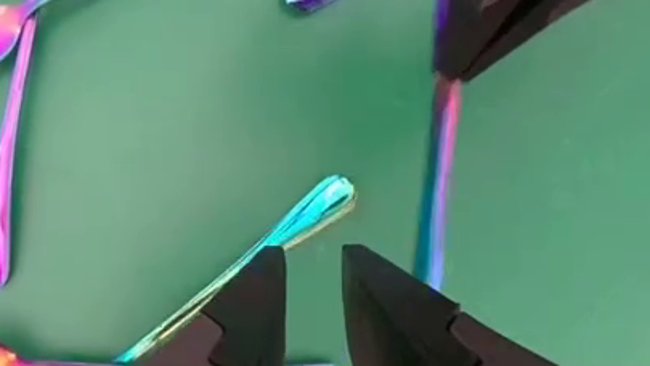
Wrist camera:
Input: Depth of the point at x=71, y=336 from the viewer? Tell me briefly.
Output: It's roughly 218 mm from the lens.
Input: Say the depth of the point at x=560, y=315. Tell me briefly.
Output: Roughly 275 mm from the viewpoint.
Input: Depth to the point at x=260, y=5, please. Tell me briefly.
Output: Close to 256 mm.
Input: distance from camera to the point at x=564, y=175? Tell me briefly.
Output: Somewhere near 284 mm.
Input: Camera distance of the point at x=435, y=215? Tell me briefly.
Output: Somewhere near 265 mm.
